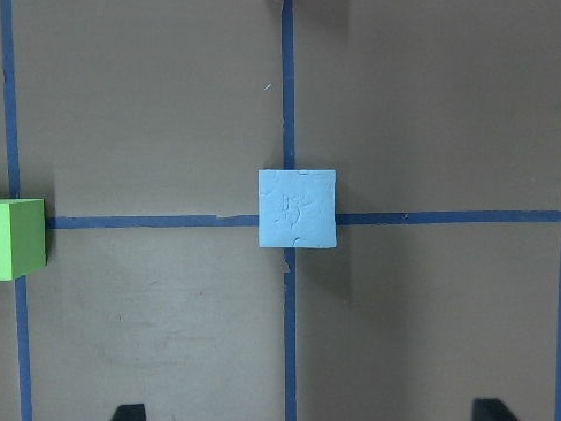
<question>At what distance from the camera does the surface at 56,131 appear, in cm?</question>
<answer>46.1 cm</answer>
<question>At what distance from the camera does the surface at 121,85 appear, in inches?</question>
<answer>18.1 in</answer>
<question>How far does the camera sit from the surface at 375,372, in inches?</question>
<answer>18.7 in</answer>
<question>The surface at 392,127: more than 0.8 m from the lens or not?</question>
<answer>No</answer>
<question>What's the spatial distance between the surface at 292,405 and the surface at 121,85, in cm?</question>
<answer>32.0 cm</answer>
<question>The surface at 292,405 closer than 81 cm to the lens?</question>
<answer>Yes</answer>
